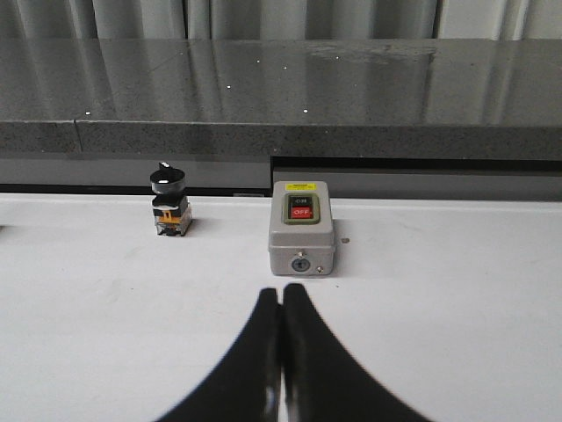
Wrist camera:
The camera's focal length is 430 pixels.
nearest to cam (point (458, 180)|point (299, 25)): point (458, 180)
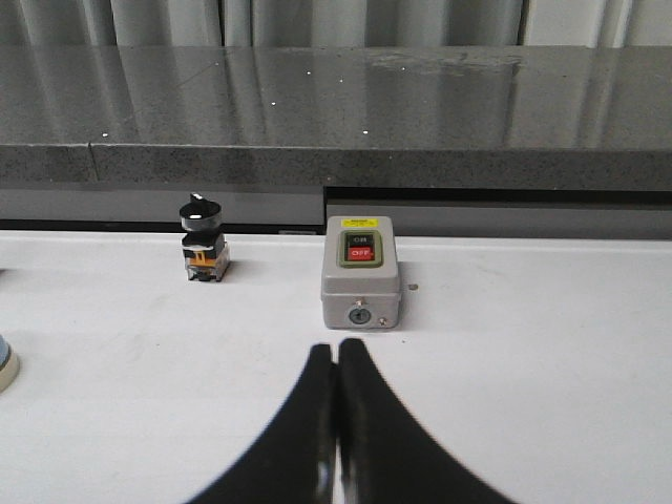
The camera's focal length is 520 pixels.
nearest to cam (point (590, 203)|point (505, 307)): point (505, 307)
